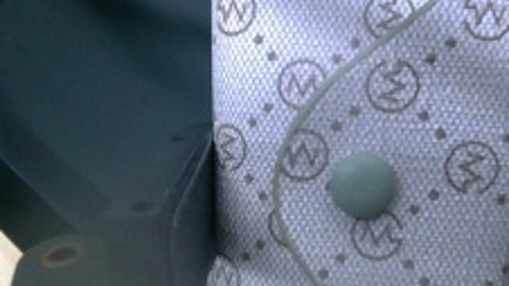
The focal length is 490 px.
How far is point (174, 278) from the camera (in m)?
0.070
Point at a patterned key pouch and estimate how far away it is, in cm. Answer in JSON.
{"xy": [384, 43], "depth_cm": 7.6}
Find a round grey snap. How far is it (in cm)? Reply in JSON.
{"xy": [363, 172], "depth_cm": 7.8}
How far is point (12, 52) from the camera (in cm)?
22.3
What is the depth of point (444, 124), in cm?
7.7
